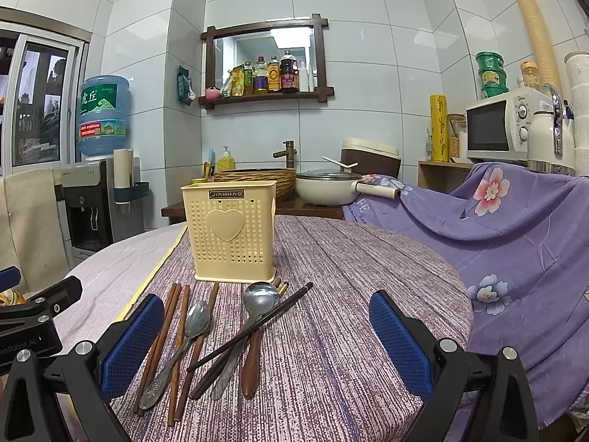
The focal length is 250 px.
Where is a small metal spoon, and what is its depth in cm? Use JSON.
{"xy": [196, 321], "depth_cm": 26.9}
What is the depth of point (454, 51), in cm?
84.6
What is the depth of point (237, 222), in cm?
36.9
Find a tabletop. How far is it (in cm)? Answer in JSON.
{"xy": [351, 356], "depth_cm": 22.0}
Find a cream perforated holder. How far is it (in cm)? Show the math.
Location: (229, 232)
Opposite edges: (188, 231), (273, 231)
Size in the image = 273 − 188 = 85 px
True size ≈ 13.3 cm
Depth = focal length × true size / size in the image = 250 × 13.3 / 85 = 39.1 cm
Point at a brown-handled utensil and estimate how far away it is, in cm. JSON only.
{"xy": [252, 364], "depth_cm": 20.7}
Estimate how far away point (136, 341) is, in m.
0.08
